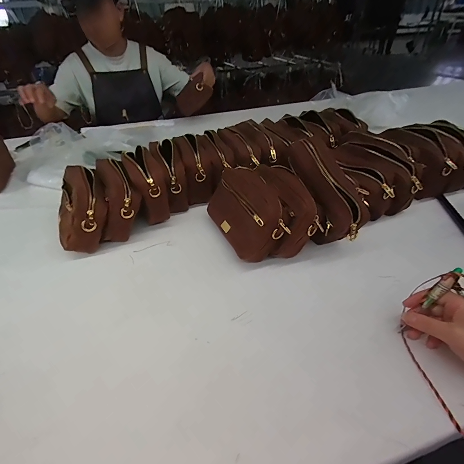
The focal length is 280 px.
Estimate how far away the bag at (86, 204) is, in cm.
55.9
